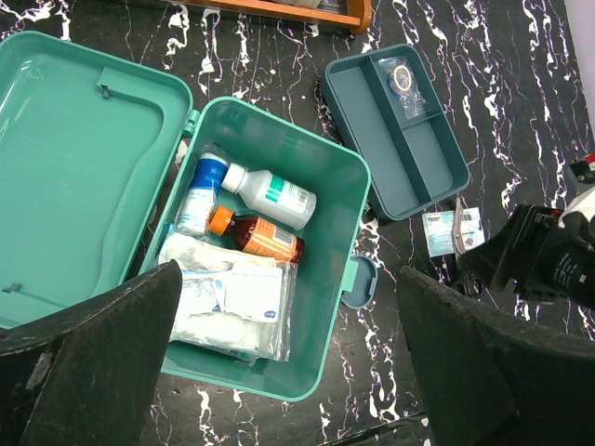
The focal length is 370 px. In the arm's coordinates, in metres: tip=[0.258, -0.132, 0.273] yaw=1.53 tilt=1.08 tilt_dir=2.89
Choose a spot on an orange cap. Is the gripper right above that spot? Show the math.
Orange cap: at (221, 217)
Where the gripper would land: (213, 279)
Offset right in the image ≈ 0.011 m
Offset up in the image ≈ 0.061 m
Image right, in the arm's axes = (cos(yaw), sin(yaw)) = (cos(1.53), sin(1.53)) = (0.041, 0.999)
Image up, in the arm's axes = (-sin(yaw), cos(yaw)) = (-0.999, 0.041)
Move = offset right × image right + offset up × image up = 0.011 × (0.041, 0.999) + 0.061 × (-0.999, 0.041) = (-0.060, 0.013) m
Goal = tip + move = (0.258, -0.132) + (-0.060, 0.013) = (0.198, -0.119) m
Length of the move = √((-0.060)² + 0.013²) = 0.061 m
Lined up (within 0.02 m)? 0.061 ≥ 0.02, so no
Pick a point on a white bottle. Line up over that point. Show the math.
White bottle: at (265, 192)
Where the gripper would land: (213, 279)
Offset right in the image ≈ 0.053 m
Offset up in the image ≈ 0.089 m
Image right, in the arm's axes = (cos(yaw), sin(yaw)) = (cos(1.53), sin(1.53)) = (0.041, 0.999)
Image up, in the arm's axes = (-sin(yaw), cos(yaw)) = (-0.999, 0.041)
Move = offset right × image right + offset up × image up = 0.053 × (0.041, 0.999) + 0.089 × (-0.999, 0.041) = (-0.087, 0.057) m
Goal = tip + move = (0.258, -0.132) + (-0.087, 0.057) = (0.171, -0.075) m
Length of the move = √((-0.087)² + 0.057²) = 0.104 m
Lined up before moving (within 0.02 m)? 0.104 ≥ 0.02, so no
